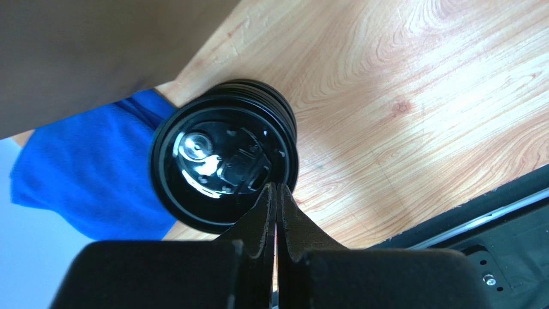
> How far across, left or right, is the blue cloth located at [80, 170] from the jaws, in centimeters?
left: 19 cm
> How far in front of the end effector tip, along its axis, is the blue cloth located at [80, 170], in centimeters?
approx. 7 cm
